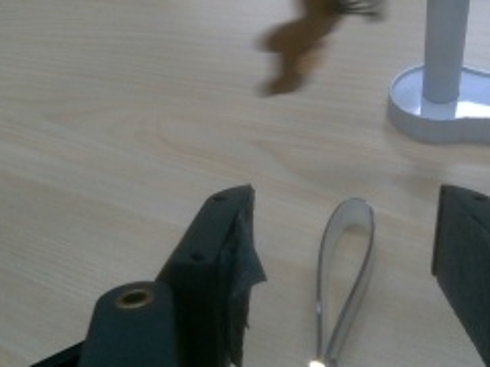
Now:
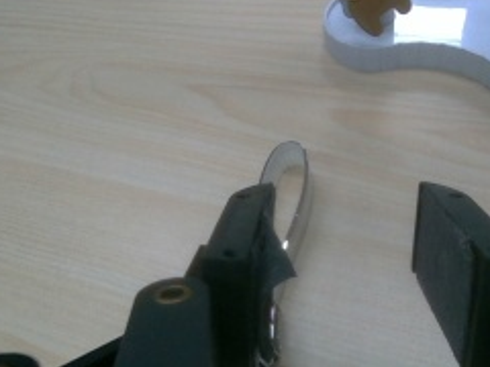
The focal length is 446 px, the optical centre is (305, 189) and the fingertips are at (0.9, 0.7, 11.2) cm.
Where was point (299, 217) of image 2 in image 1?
[361, 276]
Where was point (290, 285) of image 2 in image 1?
[348, 347]
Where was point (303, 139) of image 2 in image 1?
[366, 199]
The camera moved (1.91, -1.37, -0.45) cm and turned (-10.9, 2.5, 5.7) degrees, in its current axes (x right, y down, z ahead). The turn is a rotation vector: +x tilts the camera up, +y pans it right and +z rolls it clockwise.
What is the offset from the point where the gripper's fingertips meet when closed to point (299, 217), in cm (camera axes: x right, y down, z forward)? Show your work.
Same point in image 1: (361, 276)
Lens distortion: small
With the camera's turn undone = (361, 276) rotated by (10.9, -2.5, -5.7) degrees = (344, 185)
Parallax in x = 344 - 299 = 45 px
Pixels from centre = 344 - 305 = 39 px
Depth = (focal length × move right - pixels from centre × move ahead) / parallax = (446 × 1.91 - 39 × (-0.45)) / 45 = (851.86 - (-17.55)) / 45 = 869.41 / 45 = 19.3 cm
Right of the camera = (x - centre x) × depth / focal length = (299 - 305) × 19.3 / 446 = -0.3 cm
Down from the camera = (y - centre y) × depth / focal length = (217 - 189) × 19.3 / 446 = 1.2 cm
From the fingertips = (right, down, depth) - fingertips = (-0.3, 1.2, 19.3) - (0.9, 0.7, 11.2) = (-1.2, 0.5, 8.1) cm
Between the fingers? no
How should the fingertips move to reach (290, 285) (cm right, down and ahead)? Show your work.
Same point in image 1: (348, 347)
Lens distortion: small
With the camera's turn undone = (348, 347) rotated by (10.9, -2.5, -5.7) degrees = (337, 252)
Parallax in x = 337 - 290 = 47 px
Pixels from centre = 337 - 305 = 32 px
Depth = (focal length × move right - pixels from centre × move ahead) / parallax = (446 × 1.91 - 32 × (-0.45)) / 47 = (851.86 - (-14.4)) / 47 = 866.26 / 47 = 18.4 cm
Right of the camera = (x - centre x) × depth / focal length = (290 - 305) × 18.4 / 446 = -0.6 cm
Down from the camera = (y - centre y) × depth / focal length = (285 - 189) × 18.4 / 446 = 4.0 cm
From the fingertips = (right, down, depth) - fingertips = (-0.6, 4.0, 18.4) - (0.9, 0.7, 11.2) = (-1.5, 3.3, 7.2) cm
Between the fingers? no
